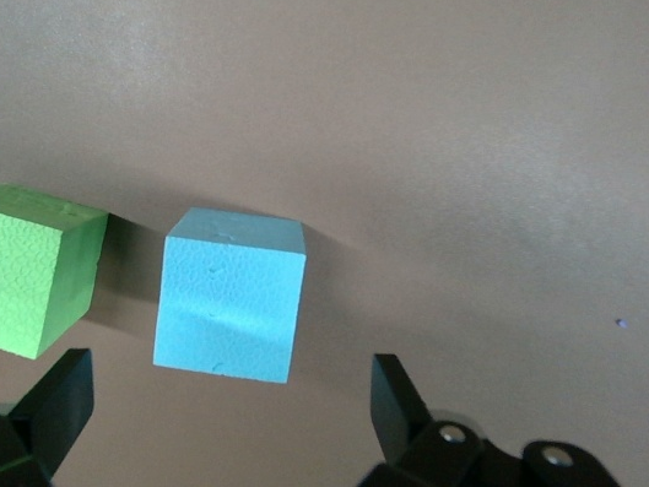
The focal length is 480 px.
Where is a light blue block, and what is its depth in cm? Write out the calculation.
Position in the image: (231, 293)
Endpoints: (161, 284), (299, 303)
Size in the image = sqrt((299 - 161)**2 + (303 - 284)**2) = 139 px
Physical size ~ 5.9 cm
Distance from the camera = focal length * physical size / size in the image = 480 * 5.9 / 139 = 20.4 cm
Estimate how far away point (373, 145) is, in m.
0.246
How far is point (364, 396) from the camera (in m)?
0.270
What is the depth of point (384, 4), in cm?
23.4
